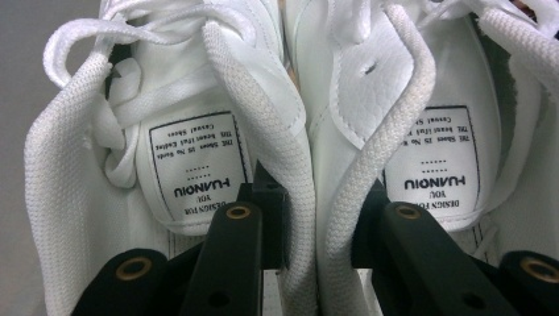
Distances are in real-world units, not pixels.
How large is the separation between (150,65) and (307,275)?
0.416 ft

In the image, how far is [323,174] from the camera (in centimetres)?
8.8

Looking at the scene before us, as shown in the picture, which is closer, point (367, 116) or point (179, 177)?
point (367, 116)

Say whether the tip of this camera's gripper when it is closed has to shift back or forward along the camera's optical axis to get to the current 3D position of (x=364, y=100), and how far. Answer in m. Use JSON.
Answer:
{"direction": "back", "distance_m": 0.024}

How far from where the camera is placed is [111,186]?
5.16 inches

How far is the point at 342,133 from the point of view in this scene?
0.09 m

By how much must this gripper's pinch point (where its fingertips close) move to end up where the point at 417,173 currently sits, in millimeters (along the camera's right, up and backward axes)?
(58, -1, -29)

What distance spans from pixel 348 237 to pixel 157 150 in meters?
0.11

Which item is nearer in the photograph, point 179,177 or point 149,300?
point 149,300

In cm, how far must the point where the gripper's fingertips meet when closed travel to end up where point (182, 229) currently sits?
7.2

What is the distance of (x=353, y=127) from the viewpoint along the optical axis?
0.09m

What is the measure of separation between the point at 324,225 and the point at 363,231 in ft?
0.04

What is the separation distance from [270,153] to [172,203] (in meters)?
0.08

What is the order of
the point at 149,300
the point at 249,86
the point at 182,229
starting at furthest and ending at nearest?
the point at 182,229 > the point at 249,86 > the point at 149,300

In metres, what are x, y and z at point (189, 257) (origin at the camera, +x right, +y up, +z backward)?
(-0.022, -0.024, -0.069)

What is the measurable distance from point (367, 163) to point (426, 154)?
82 millimetres

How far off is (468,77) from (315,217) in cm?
12.1

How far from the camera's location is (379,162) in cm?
7.7

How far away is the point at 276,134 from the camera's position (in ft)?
0.27

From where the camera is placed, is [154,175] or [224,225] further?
[154,175]

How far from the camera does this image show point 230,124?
147mm

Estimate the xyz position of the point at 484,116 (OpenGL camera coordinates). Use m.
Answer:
(0.104, 0.021, -0.143)

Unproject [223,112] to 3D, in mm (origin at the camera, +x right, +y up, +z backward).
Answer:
(-28, 23, -148)

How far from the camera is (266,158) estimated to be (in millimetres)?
86

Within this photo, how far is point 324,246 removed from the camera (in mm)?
82

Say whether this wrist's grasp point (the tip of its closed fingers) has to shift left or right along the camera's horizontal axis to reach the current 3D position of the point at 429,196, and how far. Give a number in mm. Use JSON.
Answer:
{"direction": "right", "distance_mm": 64}

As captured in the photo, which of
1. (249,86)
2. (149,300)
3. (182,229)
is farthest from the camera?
(182,229)
